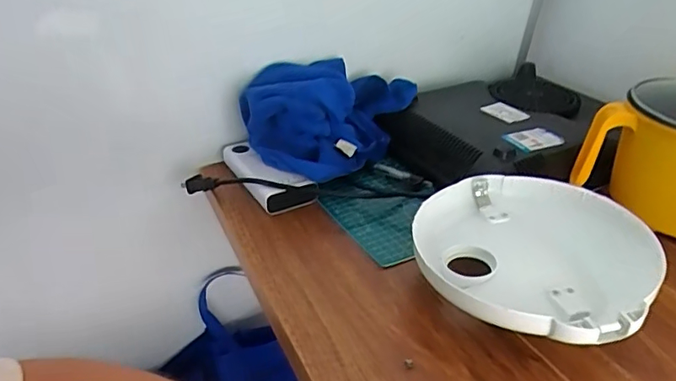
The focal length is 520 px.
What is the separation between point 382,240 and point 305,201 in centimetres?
10.5

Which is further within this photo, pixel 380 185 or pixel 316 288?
pixel 380 185

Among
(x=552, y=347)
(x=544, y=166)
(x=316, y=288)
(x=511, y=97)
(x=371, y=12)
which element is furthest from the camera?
(x=511, y=97)

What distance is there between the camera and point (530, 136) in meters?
0.635

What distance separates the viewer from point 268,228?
578 mm

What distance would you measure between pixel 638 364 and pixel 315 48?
0.590 meters

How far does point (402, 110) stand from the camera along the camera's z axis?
0.704 meters

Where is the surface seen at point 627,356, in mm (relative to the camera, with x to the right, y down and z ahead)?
(229, 131, 413)

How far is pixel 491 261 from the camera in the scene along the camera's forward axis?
1.507ft

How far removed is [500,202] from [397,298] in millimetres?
157

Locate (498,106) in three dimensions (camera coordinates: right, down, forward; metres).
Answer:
(0.220, -0.115, 0.716)

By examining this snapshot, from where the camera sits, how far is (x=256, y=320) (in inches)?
35.20

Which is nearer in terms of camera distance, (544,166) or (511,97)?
(544,166)

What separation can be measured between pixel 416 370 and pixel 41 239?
25.46 inches

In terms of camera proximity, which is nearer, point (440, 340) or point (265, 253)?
point (440, 340)

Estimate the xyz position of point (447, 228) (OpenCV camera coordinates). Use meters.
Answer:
(0.107, 0.037, 0.510)

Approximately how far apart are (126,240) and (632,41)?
88.8cm

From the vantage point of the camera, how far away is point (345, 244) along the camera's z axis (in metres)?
0.548

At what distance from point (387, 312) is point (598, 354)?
0.559ft

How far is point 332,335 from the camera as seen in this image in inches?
17.06

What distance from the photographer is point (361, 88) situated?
27.54 inches

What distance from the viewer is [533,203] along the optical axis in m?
0.527

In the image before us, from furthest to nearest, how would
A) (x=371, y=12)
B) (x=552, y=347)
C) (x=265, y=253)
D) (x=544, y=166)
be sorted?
1. (x=371, y=12)
2. (x=544, y=166)
3. (x=265, y=253)
4. (x=552, y=347)
